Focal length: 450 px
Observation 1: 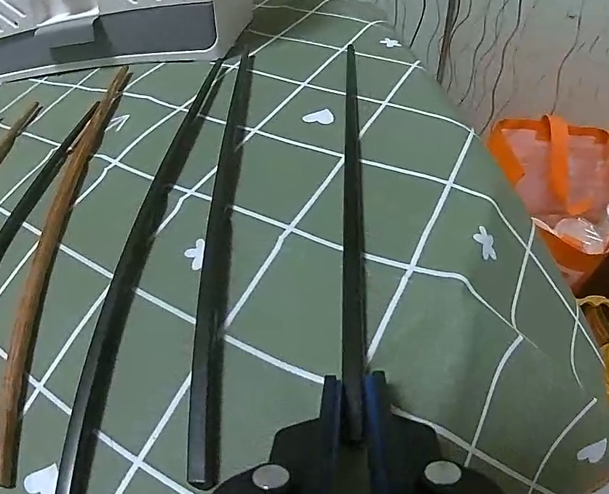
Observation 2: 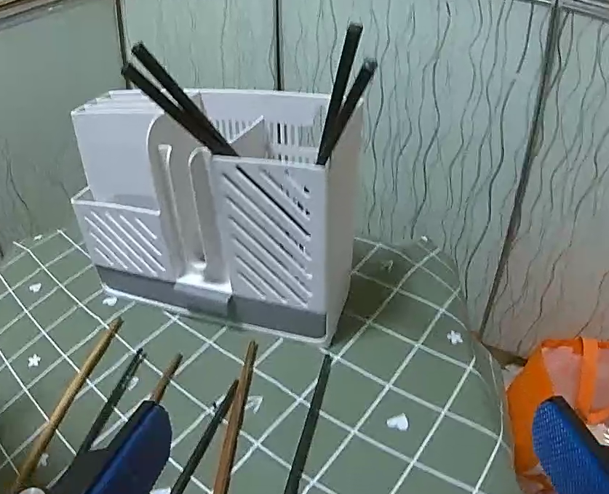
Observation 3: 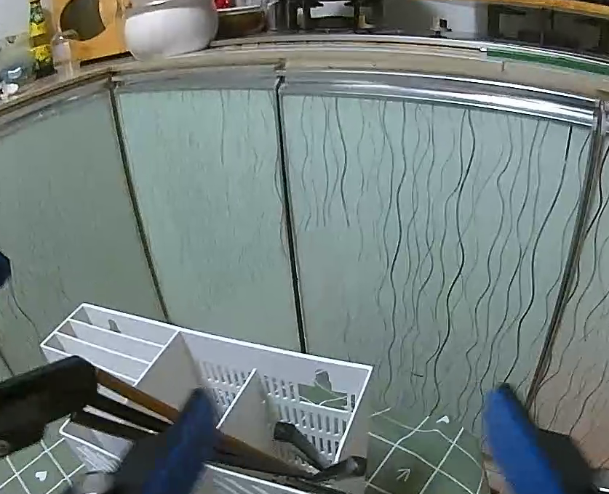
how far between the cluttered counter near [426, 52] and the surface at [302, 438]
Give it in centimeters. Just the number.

47.1

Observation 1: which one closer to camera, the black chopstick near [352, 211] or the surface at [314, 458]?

surface at [314, 458]

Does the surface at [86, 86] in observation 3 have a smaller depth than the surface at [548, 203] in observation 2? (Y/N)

N

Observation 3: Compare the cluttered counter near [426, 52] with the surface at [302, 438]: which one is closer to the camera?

surface at [302, 438]

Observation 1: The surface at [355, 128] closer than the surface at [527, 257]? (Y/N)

N

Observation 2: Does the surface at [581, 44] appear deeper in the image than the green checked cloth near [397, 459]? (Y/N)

Y

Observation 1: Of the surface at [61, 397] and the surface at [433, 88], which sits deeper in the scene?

surface at [433, 88]

